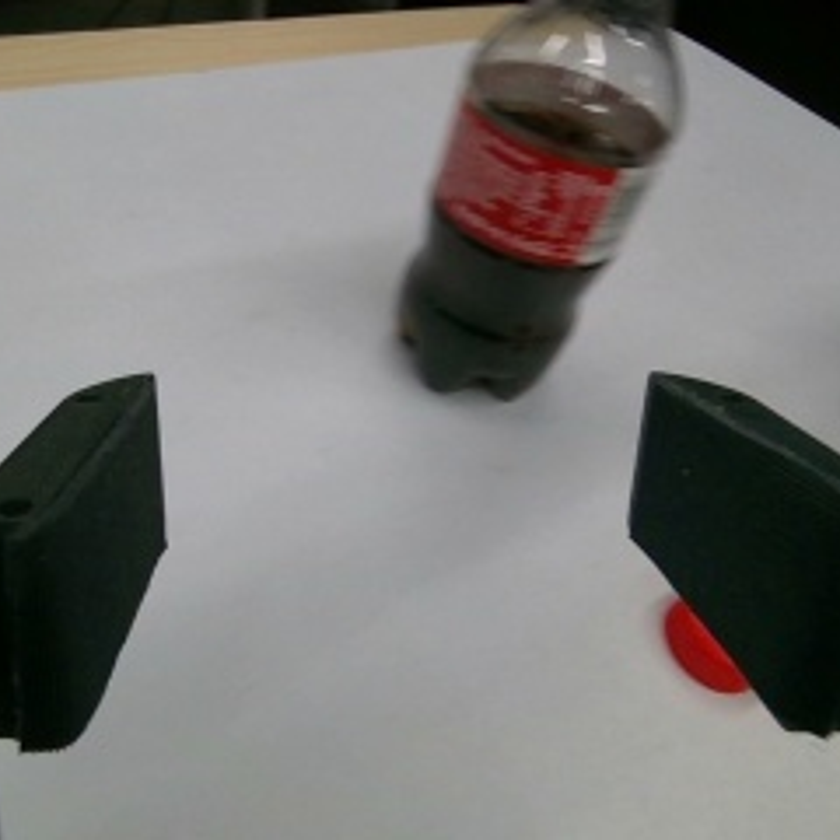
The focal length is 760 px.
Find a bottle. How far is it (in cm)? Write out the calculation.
Location: (568, 106)
Edge pixels: (443, 163), (627, 218)
Size in pixels = √((627 - 443)² + (218 - 163)²) = 192 px
Actual size ≈ 5.8 cm
Distance from the camera = focal length × actual size / size in pixels = 760 × 5.8 / 192 = 23.0 cm
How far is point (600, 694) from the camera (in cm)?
21.0
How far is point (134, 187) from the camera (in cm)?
31.7
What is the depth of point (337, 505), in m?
0.234
